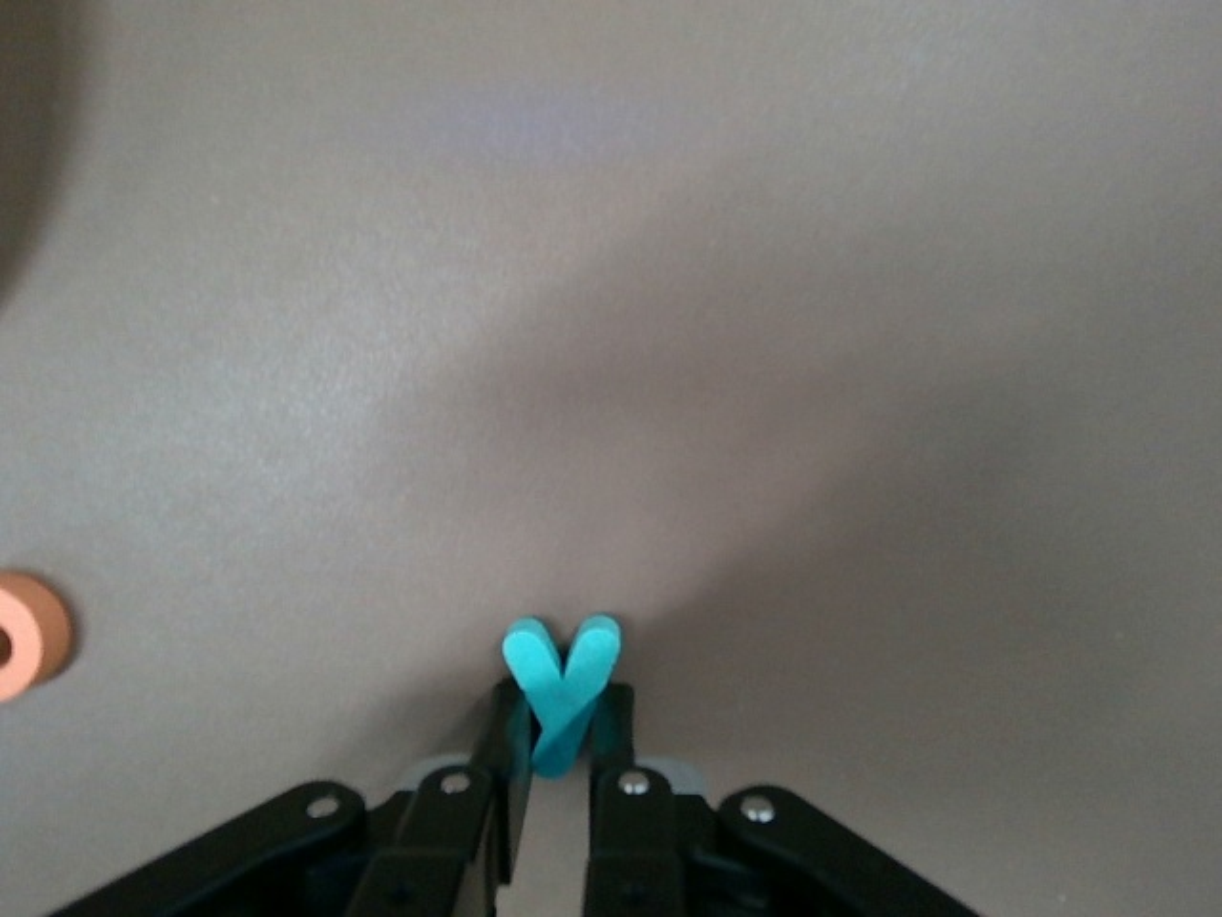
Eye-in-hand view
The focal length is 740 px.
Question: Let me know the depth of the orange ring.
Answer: About 14.8 cm.

